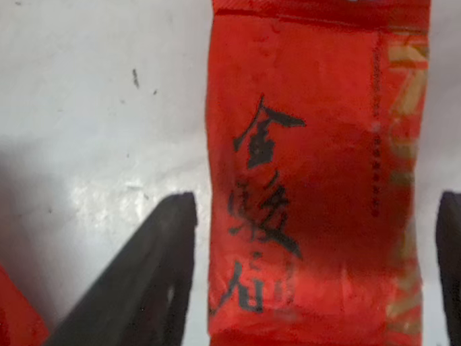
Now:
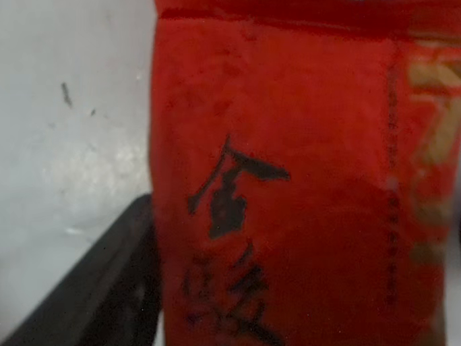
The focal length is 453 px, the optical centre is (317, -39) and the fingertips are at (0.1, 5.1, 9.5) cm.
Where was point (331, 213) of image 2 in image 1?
[333, 149]
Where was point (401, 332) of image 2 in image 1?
[383, 237]
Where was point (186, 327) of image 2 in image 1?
[228, 237]
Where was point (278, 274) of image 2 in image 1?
[295, 194]
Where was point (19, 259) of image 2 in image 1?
[91, 209]
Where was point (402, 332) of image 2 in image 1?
[384, 237]
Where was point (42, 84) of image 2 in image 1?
[118, 70]
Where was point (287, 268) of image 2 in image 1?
[301, 189]
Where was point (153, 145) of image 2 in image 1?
[208, 104]
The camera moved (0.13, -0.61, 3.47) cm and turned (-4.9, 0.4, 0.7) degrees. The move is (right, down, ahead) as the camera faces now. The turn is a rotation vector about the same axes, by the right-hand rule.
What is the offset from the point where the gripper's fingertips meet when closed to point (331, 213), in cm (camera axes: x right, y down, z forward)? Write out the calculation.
Same point in image 1: (333, 149)
Lens distortion: small
Corrected for the turn = (333, 149) rotated by (4.9, -0.4, -0.7) degrees = (331, 105)
Disparity in y = 105 - 213 = -108 px
Pixels from centre = 105 - (-39) = 144 px
Depth = (focal length * move down - pixels from centre * move ahead) / disparity = (453 * (-0.61) - 144 * 3.47) / (-108) = (-276.33 - 499.68) / (-108) = -776.01 / (-108) = 7.2 cm
Right of the camera ≈ 0.2 cm
Down from the camera ≈ 3.7 cm
Offset = (right, down, depth) - fingertips = (0.2, 3.7, 7.2) - (0.1, 5.1, 9.5) = (0.1, -1.4, -2.3) cm
Between the fingers? no
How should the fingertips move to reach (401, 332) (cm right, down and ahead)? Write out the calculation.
Same point in image 1: (383, 237)
Lens distortion: small
Corrected for the turn = (383, 237) rotated by (4.9, -0.4, -0.7) degrees = (380, 185)
Disparity in y = 185 - 332 = -147 px
Pixels from centre = 185 - (-39) = 224 px
Depth = (focal length * move down - pixels from centre * move ahead) / disparity = (453 * (-0.61) - 224 * 3.47) / (-147) = (-276.33 - 777.28) / (-147) = -1053.61 / (-147) = 7.2 cm
Right of the camera ≈ 1.3 cm
Down from the camera ≈ 5.5 cm
Offset = (right, down, depth) - fingertips = (1.3, 5.5, 7.2) - (0.1, 5.1, 9.5) = (1.2, 0.4, -2.3) cm
Between the fingers? yes
